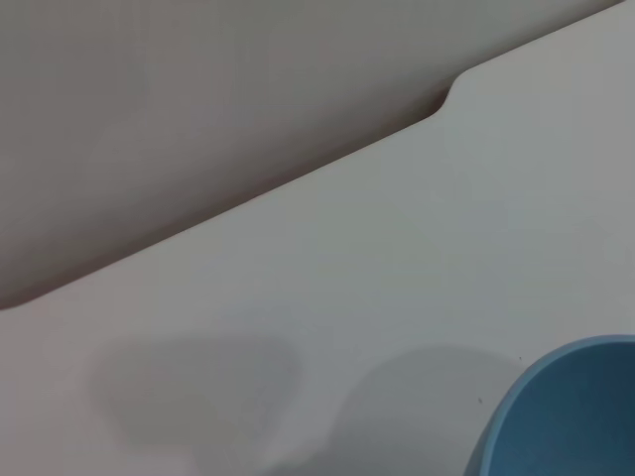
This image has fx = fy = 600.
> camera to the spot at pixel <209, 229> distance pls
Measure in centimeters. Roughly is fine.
37 cm or so.
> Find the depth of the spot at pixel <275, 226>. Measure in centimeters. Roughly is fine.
The depth is 38 cm.
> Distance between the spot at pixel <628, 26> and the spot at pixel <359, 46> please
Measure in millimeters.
~291 mm
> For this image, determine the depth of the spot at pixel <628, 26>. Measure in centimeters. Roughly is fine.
It's about 53 cm away.
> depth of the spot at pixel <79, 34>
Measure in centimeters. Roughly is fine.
Maybe 27 cm.
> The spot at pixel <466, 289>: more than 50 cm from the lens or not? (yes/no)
No
